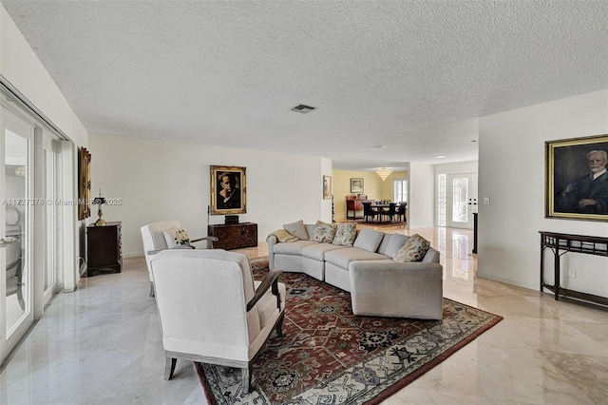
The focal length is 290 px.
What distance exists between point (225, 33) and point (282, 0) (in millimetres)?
574

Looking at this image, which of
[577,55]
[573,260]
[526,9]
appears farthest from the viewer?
[573,260]

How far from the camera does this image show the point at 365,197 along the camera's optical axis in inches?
577

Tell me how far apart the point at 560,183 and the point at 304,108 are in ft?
11.2

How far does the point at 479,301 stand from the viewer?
3.46 m

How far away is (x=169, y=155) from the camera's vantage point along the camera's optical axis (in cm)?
623

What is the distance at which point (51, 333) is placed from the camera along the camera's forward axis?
8.80ft

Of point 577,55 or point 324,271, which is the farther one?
point 324,271

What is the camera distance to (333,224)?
198 inches

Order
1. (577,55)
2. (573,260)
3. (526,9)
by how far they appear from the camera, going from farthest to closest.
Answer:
1. (573,260)
2. (577,55)
3. (526,9)

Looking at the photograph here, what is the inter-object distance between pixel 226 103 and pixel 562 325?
14.6 feet

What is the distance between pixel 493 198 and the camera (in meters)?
4.30

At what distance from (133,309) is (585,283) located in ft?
17.5

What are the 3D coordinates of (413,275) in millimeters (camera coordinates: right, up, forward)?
(1119, -741, 2910)

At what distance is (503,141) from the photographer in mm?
4160

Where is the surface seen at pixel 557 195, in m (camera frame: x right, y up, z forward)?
(3.24, 0.09, 3.65)

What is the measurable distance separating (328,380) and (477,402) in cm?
94

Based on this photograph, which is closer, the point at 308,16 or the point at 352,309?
the point at 308,16

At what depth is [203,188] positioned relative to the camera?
6.68 m

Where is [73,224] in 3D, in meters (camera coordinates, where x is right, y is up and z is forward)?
(-3.17, -0.31, 3.93)

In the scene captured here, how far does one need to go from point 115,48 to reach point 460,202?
10.7m

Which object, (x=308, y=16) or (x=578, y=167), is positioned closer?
(x=308, y=16)

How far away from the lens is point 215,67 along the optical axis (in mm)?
2656
